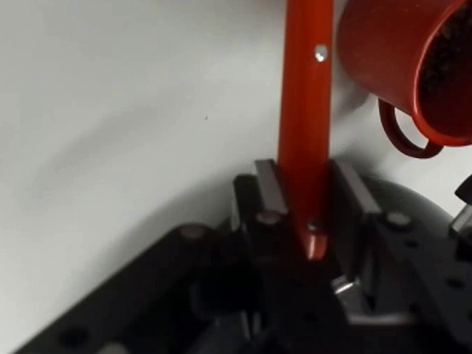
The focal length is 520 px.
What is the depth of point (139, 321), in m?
0.092
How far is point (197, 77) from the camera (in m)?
0.306
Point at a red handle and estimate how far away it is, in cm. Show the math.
Location: (309, 1)
Endpoints: (279, 118), (329, 120)
Span in pixels = sqrt((329 - 279)^2 + (120 - 118)^2) = 50 px
Real span ≈ 1.5 cm
Distance = focal length * real span / span in pixels = 520 * 1.5 / 50 = 15.6 cm
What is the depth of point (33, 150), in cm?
29.4
